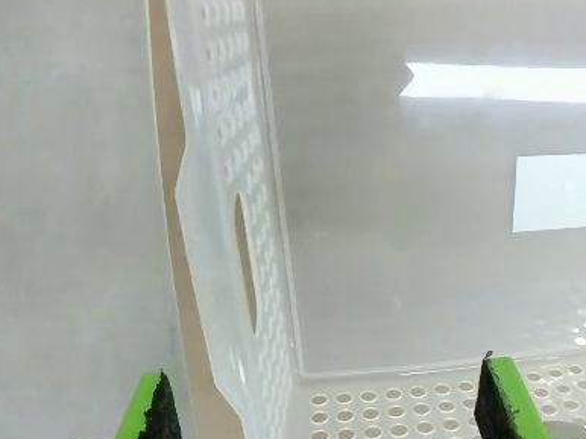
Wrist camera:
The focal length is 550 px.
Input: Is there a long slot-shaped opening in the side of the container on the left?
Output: Yes, its left side has a long, narrow opening.
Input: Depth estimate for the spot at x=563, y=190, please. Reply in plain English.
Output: Looks like 22.6cm.
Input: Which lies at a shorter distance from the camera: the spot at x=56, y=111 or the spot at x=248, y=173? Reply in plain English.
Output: The spot at x=248, y=173 sits closer.
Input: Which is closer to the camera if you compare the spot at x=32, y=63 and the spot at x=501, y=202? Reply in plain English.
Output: The spot at x=501, y=202 is the nearer one.
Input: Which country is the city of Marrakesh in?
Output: Morocco
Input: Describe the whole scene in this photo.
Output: The camera looks down into a pale, translucent plastic basket with perforated sides and a smooth, shiny bottom. Two bright green and black gripper fingertips show at the lower edge. A plain grey surface fills the left side, with a strip of brown next to the basket.
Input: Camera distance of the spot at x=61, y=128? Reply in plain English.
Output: Roughly 81.3cm from the viewpoint.
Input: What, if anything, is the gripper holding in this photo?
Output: The gripper doesn't appear to be holding anything.
